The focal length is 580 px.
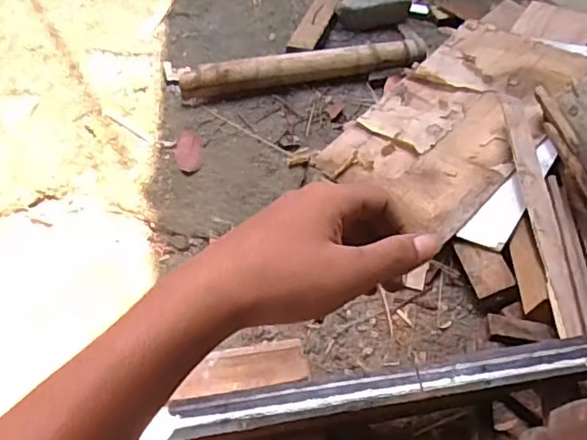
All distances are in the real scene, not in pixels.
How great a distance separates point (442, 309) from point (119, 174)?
0.646 m

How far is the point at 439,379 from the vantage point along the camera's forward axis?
2.308 feet

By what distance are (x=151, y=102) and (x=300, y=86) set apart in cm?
33.1

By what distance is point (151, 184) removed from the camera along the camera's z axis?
1.096 m

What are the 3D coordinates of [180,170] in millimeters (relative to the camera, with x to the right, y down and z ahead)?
(-218, -96, 1122)

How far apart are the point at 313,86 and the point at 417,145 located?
0.327 metres

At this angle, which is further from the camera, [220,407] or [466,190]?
[466,190]

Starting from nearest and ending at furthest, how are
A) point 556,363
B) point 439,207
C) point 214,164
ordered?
point 556,363, point 439,207, point 214,164

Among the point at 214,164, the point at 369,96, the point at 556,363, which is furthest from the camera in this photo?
the point at 369,96

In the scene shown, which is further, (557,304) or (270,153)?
(270,153)

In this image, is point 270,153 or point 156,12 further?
point 156,12

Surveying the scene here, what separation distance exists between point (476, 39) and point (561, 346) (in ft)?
2.453

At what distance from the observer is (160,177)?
1108mm

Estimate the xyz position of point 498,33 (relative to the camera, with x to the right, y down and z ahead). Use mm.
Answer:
(433, -394, 1232)

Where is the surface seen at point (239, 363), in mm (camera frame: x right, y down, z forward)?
(-73, 195, 790)

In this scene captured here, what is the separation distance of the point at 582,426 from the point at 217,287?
0.323 m

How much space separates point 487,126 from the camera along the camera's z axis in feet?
3.584

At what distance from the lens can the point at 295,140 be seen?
1205 mm

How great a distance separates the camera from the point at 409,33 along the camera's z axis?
1484 mm

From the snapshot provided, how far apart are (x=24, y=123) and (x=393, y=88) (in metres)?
0.775

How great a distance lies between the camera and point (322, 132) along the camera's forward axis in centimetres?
122.3

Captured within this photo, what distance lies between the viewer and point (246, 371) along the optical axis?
78.2 centimetres

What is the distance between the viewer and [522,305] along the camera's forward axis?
857 mm
